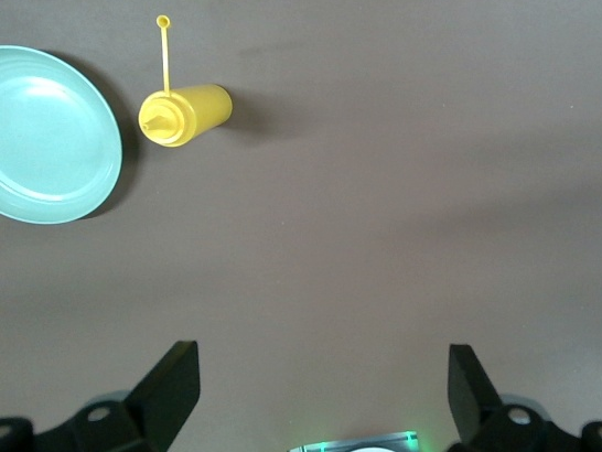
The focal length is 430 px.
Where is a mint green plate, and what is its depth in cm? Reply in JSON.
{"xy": [60, 135], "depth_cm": 49.0}
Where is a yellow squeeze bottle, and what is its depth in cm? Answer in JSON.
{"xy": [178, 114], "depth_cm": 35.5}
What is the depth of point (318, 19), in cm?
47.0
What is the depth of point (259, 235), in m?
0.543
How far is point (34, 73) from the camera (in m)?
0.467
